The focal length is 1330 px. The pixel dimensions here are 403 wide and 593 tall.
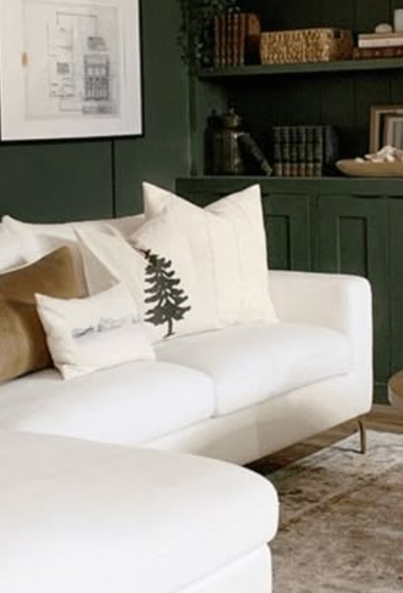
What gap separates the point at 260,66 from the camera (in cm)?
589

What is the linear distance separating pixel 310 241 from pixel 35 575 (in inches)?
144

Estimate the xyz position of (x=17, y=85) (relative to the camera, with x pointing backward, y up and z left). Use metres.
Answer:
(-4.94, 0.80, 0.69)

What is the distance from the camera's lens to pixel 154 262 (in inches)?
165

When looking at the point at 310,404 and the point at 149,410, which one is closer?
the point at 149,410

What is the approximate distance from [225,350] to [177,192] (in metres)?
2.07

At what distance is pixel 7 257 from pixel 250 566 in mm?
1707

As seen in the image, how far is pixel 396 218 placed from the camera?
5.40m

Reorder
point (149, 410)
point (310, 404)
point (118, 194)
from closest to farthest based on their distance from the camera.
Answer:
point (149, 410)
point (310, 404)
point (118, 194)

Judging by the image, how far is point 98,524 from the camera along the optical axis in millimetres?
2333

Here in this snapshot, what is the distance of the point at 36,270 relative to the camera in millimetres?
3816

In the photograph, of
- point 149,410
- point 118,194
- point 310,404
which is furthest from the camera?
point 118,194

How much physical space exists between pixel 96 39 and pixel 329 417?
1.91 metres

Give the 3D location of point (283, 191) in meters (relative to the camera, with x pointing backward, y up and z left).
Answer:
(-5.71, 0.45, -0.35)

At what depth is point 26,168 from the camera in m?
5.04

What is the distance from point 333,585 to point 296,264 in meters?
2.51

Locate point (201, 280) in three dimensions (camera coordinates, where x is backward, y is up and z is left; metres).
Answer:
(-4.31, 0.05, 0.00)

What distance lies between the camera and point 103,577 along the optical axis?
2.26 meters

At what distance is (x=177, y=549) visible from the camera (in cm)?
242

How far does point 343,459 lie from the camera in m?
4.59

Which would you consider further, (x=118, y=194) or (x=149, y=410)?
(x=118, y=194)

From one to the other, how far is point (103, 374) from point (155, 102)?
2392 millimetres
